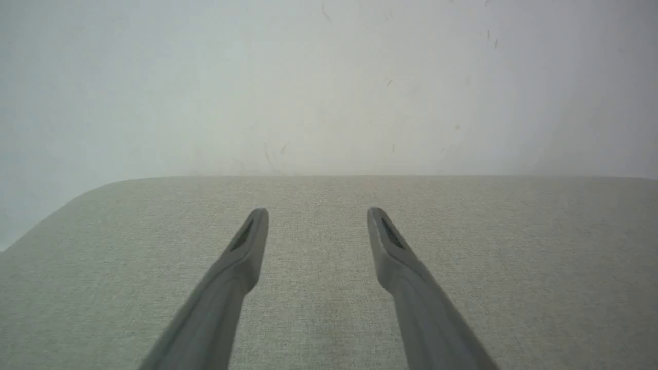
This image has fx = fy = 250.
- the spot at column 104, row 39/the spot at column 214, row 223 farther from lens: The spot at column 104, row 39.
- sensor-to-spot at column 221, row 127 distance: 539 mm.
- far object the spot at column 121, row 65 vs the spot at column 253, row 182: The spot at column 121, row 65.
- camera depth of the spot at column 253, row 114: 524 mm.
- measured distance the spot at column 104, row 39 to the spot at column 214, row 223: 457 mm.
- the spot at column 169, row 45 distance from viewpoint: 461 mm.
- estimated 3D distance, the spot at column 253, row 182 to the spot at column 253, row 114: 198 mm.
